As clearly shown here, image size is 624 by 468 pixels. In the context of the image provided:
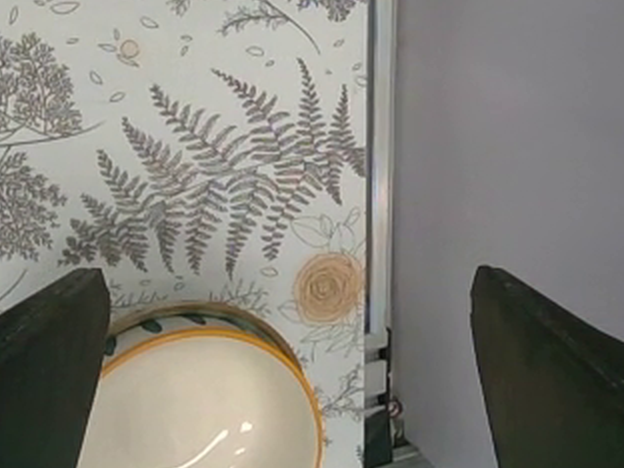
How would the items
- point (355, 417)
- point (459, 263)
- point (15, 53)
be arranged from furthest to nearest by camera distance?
point (355, 417)
point (459, 263)
point (15, 53)

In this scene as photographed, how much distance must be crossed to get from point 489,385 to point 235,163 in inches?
9.85

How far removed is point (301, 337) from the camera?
0.416 meters

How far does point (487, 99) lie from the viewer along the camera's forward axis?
370 millimetres

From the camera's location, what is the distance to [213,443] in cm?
34.9

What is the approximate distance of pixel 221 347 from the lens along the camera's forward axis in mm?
308

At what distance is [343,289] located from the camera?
16.48 inches

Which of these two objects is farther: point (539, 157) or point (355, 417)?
point (355, 417)

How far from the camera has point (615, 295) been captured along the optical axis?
0.318m

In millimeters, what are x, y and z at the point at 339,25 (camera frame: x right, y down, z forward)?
(13, -101, 376)

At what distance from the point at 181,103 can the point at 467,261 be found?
6.54 inches

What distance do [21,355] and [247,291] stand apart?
0.291 m

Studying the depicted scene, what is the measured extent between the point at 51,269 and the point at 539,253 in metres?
0.218

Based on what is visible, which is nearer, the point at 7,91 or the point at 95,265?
the point at 7,91

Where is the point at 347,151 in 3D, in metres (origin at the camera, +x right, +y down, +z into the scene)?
(0.018, -0.042, 0.397)

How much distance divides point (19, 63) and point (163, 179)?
0.081m

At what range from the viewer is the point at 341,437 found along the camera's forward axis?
1.463 feet

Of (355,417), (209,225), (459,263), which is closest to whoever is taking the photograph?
(209,225)

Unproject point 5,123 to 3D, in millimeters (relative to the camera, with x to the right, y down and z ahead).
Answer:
(-128, -46, 322)

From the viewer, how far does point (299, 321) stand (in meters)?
0.412

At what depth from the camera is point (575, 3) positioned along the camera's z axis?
31.2 centimetres

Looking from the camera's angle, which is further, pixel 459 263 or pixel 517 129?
pixel 459 263

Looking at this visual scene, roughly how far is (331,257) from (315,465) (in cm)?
11.5
